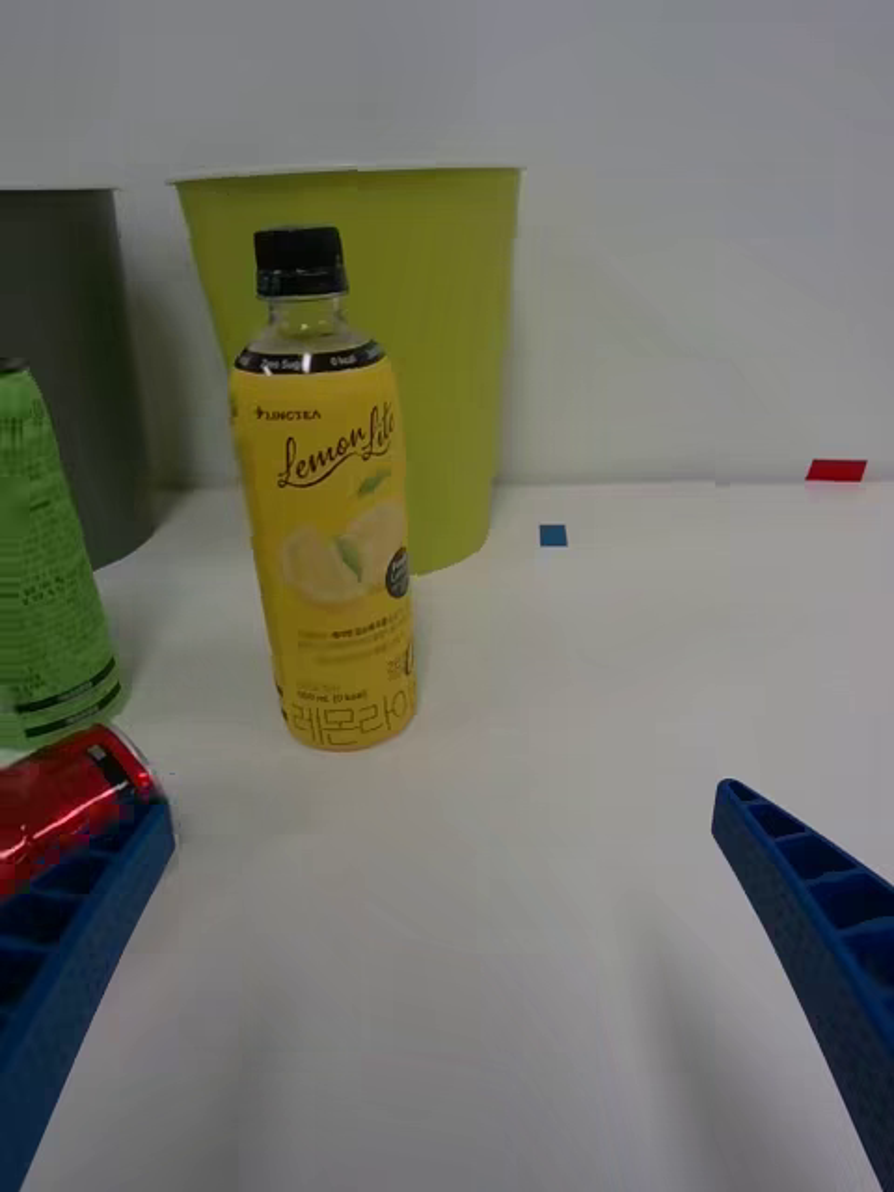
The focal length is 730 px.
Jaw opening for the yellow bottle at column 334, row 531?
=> 6.1 cm
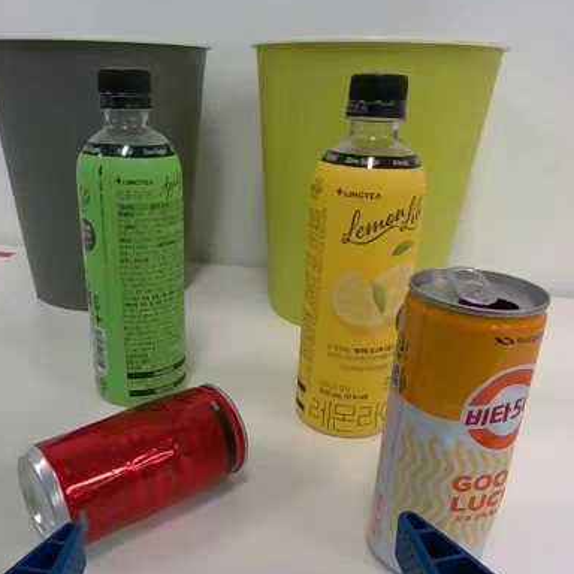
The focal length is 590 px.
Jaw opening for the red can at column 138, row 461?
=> 5.2 cm
